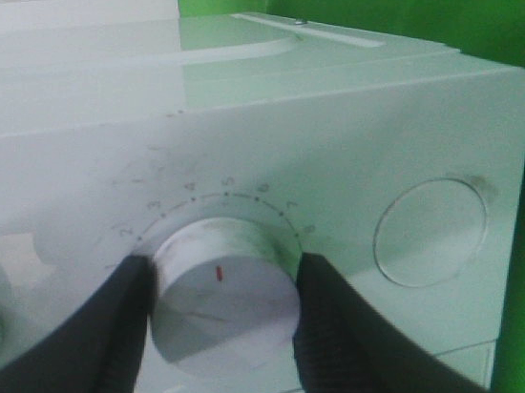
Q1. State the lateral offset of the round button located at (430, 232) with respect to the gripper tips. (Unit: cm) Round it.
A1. Right by 6 cm.

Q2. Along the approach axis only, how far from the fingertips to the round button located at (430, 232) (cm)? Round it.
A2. 1 cm.

